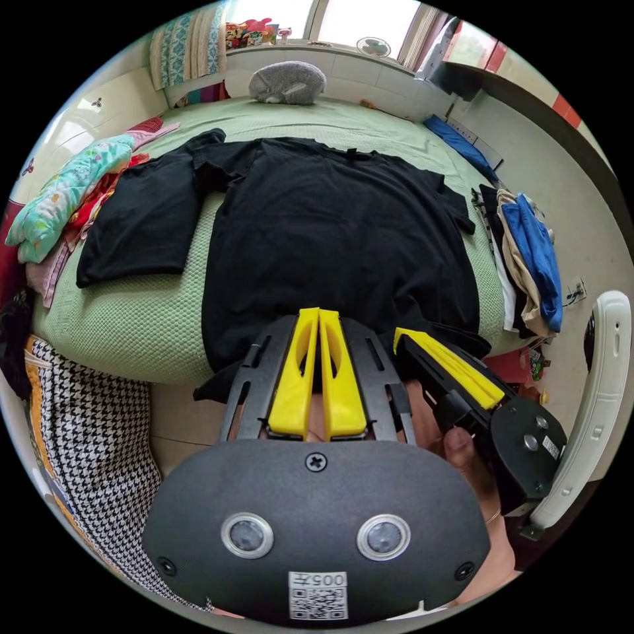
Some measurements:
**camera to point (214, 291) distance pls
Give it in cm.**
27.2 cm

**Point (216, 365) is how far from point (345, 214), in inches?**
14.7 in

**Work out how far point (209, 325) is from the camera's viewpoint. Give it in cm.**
26.2 cm

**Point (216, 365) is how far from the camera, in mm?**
262 mm

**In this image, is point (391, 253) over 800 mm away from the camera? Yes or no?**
no

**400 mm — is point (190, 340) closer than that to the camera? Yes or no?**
yes

